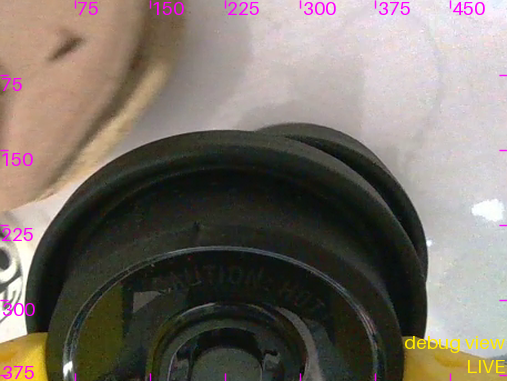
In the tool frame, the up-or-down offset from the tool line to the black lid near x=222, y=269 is 2.9 cm up.
